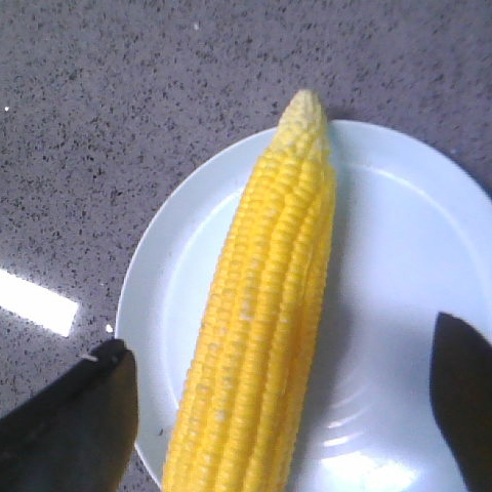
> Of the two upright gridlines in a rule-of-thirds overlay, which one, right or left, is closer to the plate seen at (424, 246)?
Right.
> Suppose the photo fades out column by column, beginning on the left. Is the plate seen at (424, 246) gone before the middle of the picture?
No.
